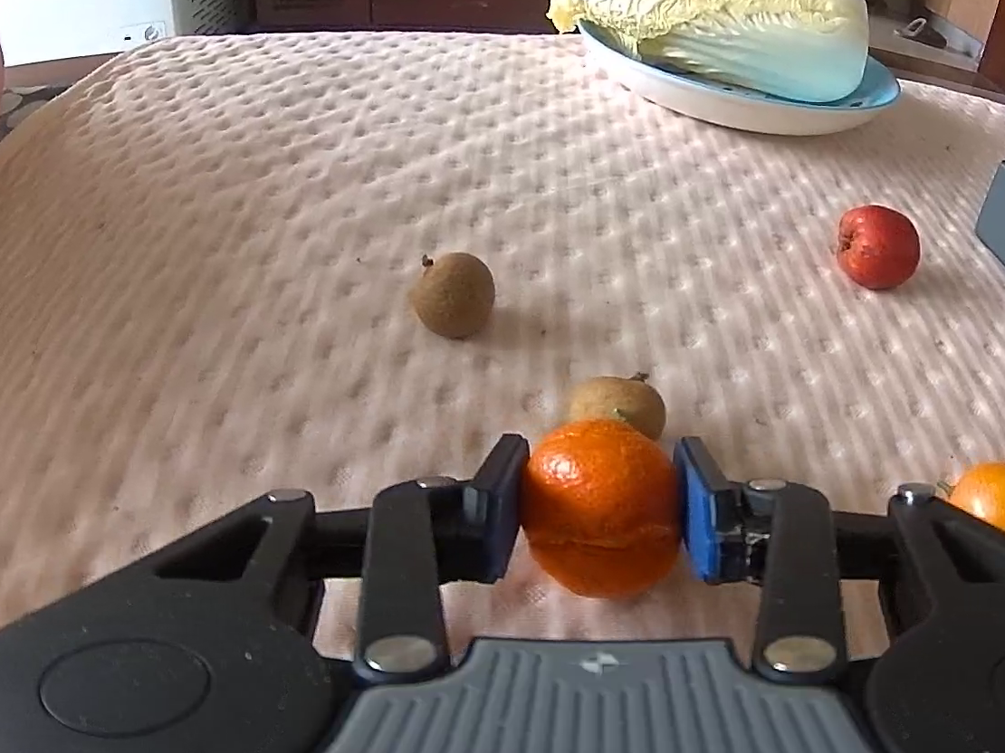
If a visual-servo error is the cabbage's pixel position minus the brown fruit near column 450, row 297's, does the x part of that error point right or left?
Options: right | left
right

In a NumPy image array indexed as img[row, col] with row 0 at the top, is the row index of the cabbage larger than that of the brown fruit near column 450, row 297?
Options: no | yes
no

From the camera's view, the space between the cabbage and the brown fruit near column 450, row 297 lies on which side of the brown fruit near column 450, row 297, right or left?
Options: right | left
right

If a fog effect that thickens with distance were added to this image, which of the cabbage or the brown fruit near column 450, row 297 would stay more clearly visible?
Options: the cabbage | the brown fruit
the brown fruit

If this image were a map with north pointing up, which of the cabbage or the brown fruit near column 450, row 297 would lie further north?
Options: the brown fruit | the cabbage
the cabbage

